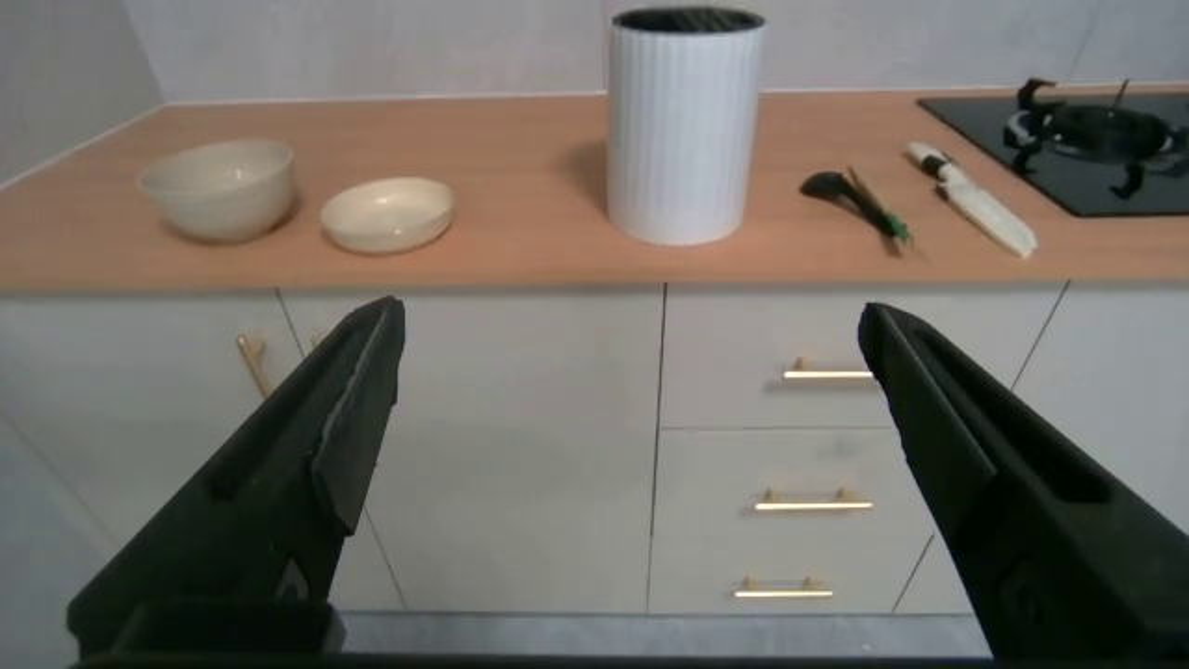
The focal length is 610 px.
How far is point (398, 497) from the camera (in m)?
0.801
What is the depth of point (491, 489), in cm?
78.0
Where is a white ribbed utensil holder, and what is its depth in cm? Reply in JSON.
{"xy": [686, 123], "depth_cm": 50.9}
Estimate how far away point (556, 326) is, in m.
0.610
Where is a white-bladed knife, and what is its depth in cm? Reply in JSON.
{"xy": [968, 197], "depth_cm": 63.9}
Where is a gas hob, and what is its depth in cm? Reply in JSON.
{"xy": [1078, 140], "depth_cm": 77.5}
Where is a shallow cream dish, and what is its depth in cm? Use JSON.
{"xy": [387, 212], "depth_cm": 65.3}
